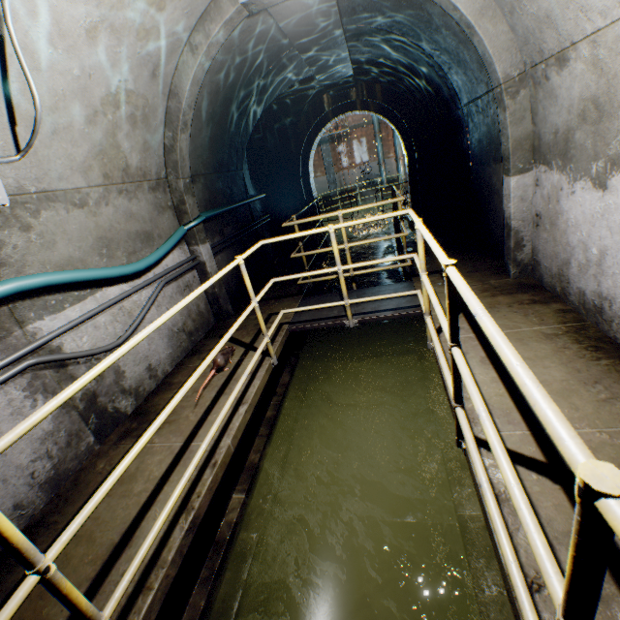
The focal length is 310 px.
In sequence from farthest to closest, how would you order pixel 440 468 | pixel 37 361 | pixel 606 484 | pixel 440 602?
pixel 440 468
pixel 37 361
pixel 440 602
pixel 606 484

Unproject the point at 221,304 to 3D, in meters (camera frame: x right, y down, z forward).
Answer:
(-1.43, -0.09, 5.00)

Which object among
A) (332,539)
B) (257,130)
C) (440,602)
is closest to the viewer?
(440,602)

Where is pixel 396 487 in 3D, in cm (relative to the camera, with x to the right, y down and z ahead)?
(82, 168, 293)

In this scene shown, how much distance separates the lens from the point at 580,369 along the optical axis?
2398mm

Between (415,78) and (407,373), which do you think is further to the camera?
(415,78)

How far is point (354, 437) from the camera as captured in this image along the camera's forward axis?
3586 millimetres

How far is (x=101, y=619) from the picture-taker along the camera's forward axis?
4.54 ft

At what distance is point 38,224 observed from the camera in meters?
2.63

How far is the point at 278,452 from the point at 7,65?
13.1ft

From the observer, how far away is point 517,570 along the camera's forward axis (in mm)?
1213

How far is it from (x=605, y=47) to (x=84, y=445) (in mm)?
5100

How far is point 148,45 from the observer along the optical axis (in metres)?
3.15

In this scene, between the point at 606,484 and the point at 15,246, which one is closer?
the point at 606,484

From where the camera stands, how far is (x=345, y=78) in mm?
7844

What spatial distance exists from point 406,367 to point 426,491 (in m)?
1.89

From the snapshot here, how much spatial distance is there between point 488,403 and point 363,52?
7.26 metres

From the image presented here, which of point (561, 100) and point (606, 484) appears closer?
point (606, 484)

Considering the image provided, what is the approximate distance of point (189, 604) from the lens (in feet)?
7.30

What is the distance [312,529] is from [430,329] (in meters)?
2.10

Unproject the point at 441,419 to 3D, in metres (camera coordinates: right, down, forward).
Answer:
(1.42, 1.19, 3.36)

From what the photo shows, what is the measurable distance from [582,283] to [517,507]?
111 inches

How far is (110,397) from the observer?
3141 millimetres
